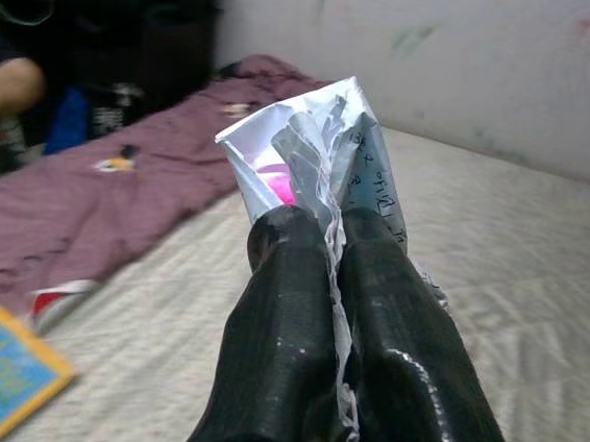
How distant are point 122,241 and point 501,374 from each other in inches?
24.19

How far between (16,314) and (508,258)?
0.844 m

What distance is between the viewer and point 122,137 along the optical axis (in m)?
1.058

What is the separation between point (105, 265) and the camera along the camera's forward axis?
0.666 metres

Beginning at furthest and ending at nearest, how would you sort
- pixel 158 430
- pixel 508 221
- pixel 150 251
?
pixel 508 221
pixel 150 251
pixel 158 430

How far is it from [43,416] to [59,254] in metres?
0.259

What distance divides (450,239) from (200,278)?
1.664 ft

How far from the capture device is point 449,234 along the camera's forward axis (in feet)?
2.922

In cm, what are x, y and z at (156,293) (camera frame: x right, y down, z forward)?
(-21.4, 11.2, 66.0)

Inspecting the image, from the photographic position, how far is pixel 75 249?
0.682 metres

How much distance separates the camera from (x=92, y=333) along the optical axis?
0.587m

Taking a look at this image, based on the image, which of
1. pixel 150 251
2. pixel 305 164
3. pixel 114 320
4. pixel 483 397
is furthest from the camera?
pixel 150 251

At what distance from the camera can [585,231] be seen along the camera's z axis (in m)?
0.963

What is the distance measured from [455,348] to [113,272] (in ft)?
2.275

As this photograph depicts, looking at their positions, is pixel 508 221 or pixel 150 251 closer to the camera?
pixel 150 251

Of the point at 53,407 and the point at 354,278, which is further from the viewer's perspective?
the point at 53,407

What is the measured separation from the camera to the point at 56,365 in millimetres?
528

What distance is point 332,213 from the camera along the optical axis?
0.324 feet

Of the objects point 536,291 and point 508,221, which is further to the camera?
point 508,221

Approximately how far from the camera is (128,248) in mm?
708

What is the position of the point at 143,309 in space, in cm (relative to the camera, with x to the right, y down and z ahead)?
(-22.5, 13.0, 63.1)

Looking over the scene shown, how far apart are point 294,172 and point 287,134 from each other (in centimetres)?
1.3

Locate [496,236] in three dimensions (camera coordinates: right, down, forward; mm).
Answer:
(426, 32, 905)
